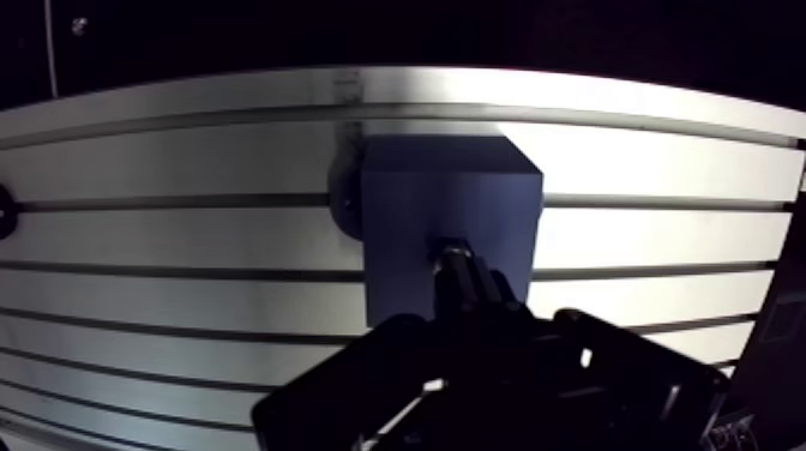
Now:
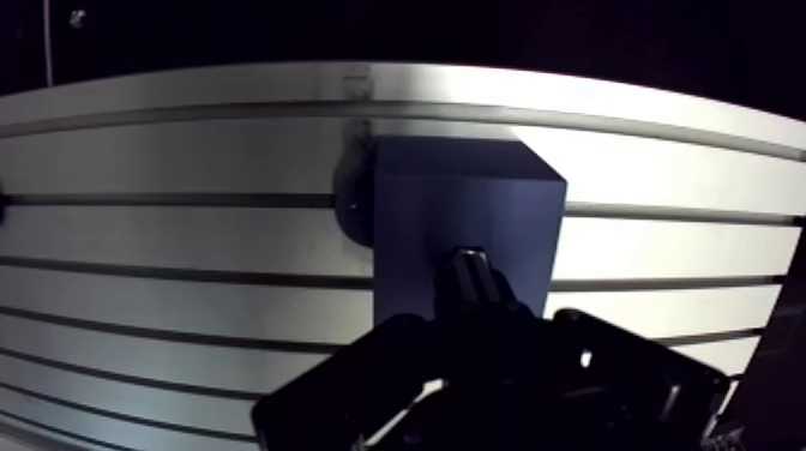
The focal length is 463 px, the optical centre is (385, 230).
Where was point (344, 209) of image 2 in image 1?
[339, 206]
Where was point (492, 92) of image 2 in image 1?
[477, 91]
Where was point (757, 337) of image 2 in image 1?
[751, 323]
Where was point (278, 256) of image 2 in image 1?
[279, 252]
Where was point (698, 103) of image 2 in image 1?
[681, 94]
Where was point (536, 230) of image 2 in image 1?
[517, 222]
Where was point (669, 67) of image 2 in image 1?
[651, 60]
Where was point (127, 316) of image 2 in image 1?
[137, 314]
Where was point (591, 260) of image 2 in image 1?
[580, 250]
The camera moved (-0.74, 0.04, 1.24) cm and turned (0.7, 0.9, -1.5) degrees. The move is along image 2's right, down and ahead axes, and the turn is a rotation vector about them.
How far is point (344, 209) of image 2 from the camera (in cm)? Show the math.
Same point in image 1: (339, 206)
Lens distortion: small
With the camera's turn undone = (339, 206) rotated by (-0.7, -0.9, 1.5) degrees = (332, 210)
Disparity in x = 332 - 344 = -12 px
Pixels from centre = 332 - 385 = -53 px
Depth = (focal length * move right - pixels from centre * move ahead) / disparity = (463 * (-0.74) - (-53) * 1.24) / (-12) = (-342.62 - (-65.72)) / (-12) = -276.9 / (-12) = 23.1 cm
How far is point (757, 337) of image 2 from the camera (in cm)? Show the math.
Same point in image 1: (751, 323)
Lens distortion: too large to triangulate
Depth ≈ 28.5 cm
